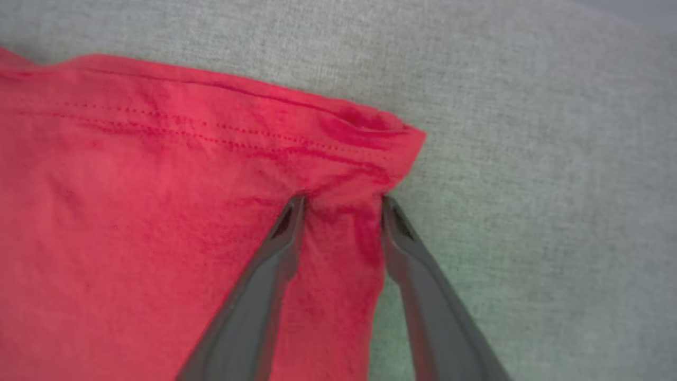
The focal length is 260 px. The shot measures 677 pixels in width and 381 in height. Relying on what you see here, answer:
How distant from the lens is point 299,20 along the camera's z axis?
0.106m

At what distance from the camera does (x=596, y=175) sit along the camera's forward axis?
10.5 centimetres

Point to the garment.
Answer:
(133, 186)

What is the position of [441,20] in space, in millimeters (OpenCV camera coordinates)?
(44, -71, 107)

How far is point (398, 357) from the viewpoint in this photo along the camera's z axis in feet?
0.339

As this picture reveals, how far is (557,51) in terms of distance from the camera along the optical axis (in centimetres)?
10.6

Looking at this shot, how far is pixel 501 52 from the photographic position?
10.7 centimetres

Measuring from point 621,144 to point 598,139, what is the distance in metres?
0.011

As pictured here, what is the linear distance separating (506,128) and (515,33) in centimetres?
4.1

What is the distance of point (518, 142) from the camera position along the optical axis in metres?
0.106

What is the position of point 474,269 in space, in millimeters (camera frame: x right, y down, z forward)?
(55, 33, 103)

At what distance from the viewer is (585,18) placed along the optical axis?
107 millimetres

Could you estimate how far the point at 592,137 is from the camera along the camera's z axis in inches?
4.13

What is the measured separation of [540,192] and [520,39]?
0.214ft

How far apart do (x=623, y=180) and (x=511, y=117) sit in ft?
0.183
